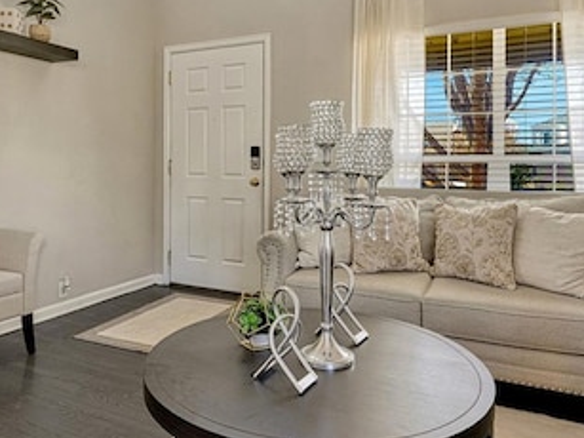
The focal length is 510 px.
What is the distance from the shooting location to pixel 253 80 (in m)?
4.09

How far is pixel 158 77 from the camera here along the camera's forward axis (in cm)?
448

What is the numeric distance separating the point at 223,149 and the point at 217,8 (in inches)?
47.6

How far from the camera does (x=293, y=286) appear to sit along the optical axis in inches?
112

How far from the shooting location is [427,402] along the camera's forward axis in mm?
1436

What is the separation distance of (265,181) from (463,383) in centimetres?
278

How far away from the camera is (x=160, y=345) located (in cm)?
177

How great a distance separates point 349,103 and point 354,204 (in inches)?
93.7

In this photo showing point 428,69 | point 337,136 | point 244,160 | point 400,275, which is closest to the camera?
point 337,136

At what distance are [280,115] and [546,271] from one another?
2206 millimetres

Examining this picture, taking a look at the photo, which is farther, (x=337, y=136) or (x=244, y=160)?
(x=244, y=160)

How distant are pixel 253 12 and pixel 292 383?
3.36 metres

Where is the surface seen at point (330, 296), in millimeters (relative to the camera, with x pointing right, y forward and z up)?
(112, 1673, -232)

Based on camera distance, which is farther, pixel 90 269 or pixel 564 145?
pixel 90 269

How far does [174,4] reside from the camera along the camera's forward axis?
14.2ft

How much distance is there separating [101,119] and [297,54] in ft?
5.43

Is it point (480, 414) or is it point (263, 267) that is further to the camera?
point (263, 267)

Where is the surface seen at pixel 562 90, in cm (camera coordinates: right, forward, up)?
(168, 328, 82)

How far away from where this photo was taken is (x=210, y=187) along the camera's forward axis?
4357 millimetres

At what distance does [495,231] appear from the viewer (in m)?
2.78

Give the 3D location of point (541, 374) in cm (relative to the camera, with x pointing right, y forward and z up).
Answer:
(109, 246, -66)

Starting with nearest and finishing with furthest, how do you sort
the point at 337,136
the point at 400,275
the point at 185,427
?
the point at 185,427, the point at 337,136, the point at 400,275

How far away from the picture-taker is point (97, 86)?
389 cm
